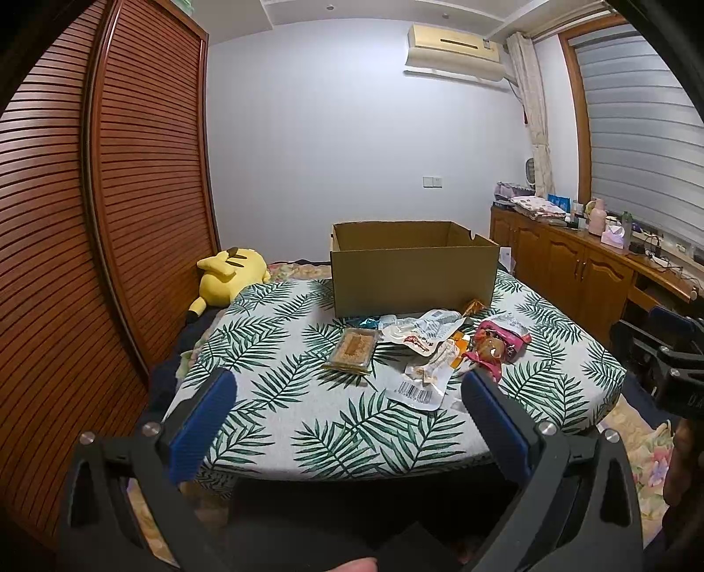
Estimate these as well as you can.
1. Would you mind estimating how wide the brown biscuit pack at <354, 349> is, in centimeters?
roughly 5.1 cm
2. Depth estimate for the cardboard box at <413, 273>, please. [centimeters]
roughly 44.3 cm
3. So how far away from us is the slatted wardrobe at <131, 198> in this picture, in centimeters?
roughly 58.5 cm
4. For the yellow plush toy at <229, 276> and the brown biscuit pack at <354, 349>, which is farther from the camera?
the yellow plush toy
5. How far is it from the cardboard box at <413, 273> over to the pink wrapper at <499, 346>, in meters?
roughly 0.187 m
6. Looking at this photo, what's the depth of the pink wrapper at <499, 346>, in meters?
roughly 0.320 m
